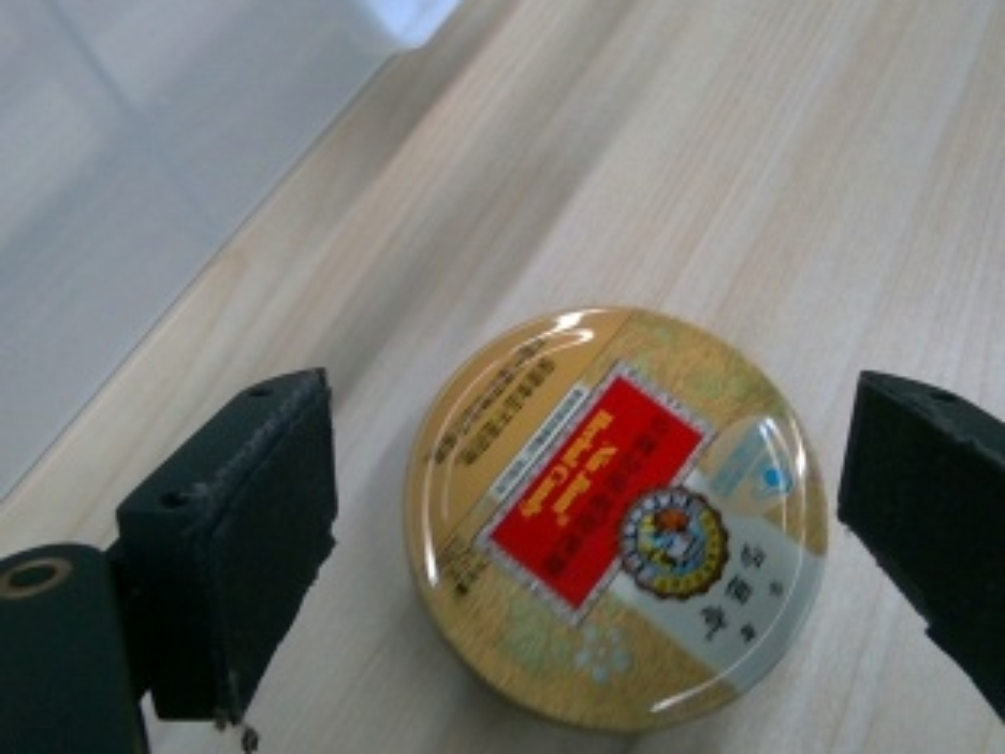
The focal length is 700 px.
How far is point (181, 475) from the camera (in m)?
0.069
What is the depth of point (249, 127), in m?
0.172
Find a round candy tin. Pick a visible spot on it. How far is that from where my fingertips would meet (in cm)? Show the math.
Where the fingertips would meet: at (588, 414), depth ≈ 11.4 cm
Round candy tin: at (616, 507), depth ≈ 11.5 cm
Forward = object depth - fingertip depth = 11.5 - 11.4 = 0.1 cm
Right of the fingertips ≈ 0.5 cm
Down from the fingertips ≈ 1.5 cm
Total distance = sqrt(forward^2 + right^2 + down^2) = sqrt(0.1^2 + 0.5^2 + 1.5^2) = 1.6 cm
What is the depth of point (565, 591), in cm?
11.0
